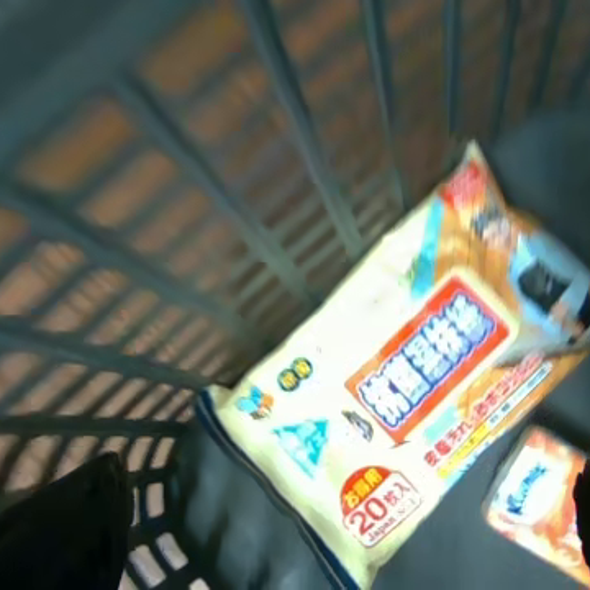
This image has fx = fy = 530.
Give me the fingertip distance to the orange tissue pack at (x=541, y=490). Measure in cm.
20.3 cm
